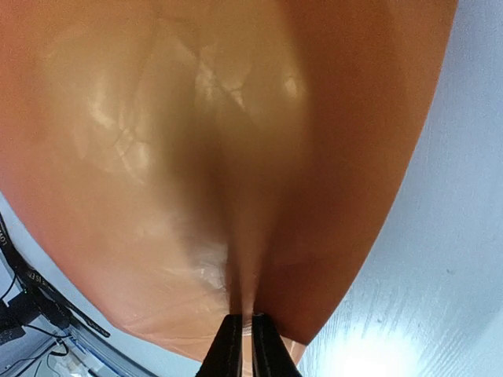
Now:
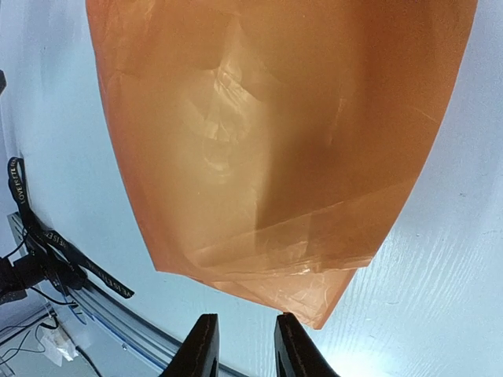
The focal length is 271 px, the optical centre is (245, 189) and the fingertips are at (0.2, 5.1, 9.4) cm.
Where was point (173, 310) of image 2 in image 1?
[146, 354]
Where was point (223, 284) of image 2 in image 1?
[169, 347]
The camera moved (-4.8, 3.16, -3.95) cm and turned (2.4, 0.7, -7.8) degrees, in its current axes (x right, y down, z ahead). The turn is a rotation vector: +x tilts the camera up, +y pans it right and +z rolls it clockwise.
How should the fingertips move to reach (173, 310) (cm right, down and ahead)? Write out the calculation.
In image 1: (146, 354)
Lens distortion: too large to triangulate
Depth ~ 24.9 cm
Right of the camera ~ -7.3 cm
Down from the camera ~ 12.3 cm
From the fingertips = (right, down, depth) - fingertips = (-7.3, 12.3, 24.9) - (0.2, 5.1, 9.4) = (-7.5, 7.2, 15.5) cm
Between the fingers? no
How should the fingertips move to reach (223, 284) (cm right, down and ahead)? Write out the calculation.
In image 1: (169, 347)
Lens distortion: too large to triangulate
Depth ~ 18.5 cm
Right of the camera ~ -1.6 cm
Down from the camera ~ 6.8 cm
From the fingertips = (right, down, depth) - fingertips = (-1.6, 6.8, 18.5) - (0.2, 5.1, 9.4) = (-1.8, 1.7, 9.1) cm
Between the fingers? no
